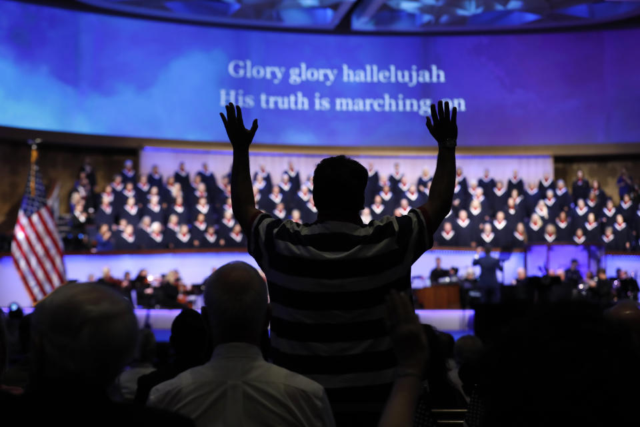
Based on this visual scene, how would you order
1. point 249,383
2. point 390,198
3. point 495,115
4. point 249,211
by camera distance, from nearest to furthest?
point 249,383 → point 249,211 → point 390,198 → point 495,115

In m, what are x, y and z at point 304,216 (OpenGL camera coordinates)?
(-0.31, -0.06, -14.72)

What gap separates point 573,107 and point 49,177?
475 inches

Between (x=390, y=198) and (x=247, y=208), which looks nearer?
(x=247, y=208)

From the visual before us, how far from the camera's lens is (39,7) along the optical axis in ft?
50.9

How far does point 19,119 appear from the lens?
50.0 ft

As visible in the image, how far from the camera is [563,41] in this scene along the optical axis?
17.8m

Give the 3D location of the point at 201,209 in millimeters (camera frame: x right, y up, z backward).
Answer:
(-2252, 82, -14102)

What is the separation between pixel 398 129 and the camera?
57.6 feet

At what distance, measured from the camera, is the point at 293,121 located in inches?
677

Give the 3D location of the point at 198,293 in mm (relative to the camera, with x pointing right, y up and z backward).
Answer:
(-1714, -1122, -10438)

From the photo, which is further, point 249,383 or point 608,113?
point 608,113

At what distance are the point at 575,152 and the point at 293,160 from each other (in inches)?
260

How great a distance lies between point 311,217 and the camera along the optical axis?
1476 centimetres

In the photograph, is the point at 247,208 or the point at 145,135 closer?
the point at 247,208

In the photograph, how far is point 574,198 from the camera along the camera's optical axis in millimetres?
15453

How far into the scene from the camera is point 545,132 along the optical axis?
1761 cm

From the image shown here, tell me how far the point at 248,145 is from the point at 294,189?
13.1m

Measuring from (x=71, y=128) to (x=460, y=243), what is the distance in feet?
27.8

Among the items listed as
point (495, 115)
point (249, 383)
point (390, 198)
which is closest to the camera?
point (249, 383)

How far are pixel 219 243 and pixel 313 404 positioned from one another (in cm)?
1237

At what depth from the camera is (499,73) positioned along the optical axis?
58.1 feet

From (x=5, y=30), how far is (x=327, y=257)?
50.1 ft
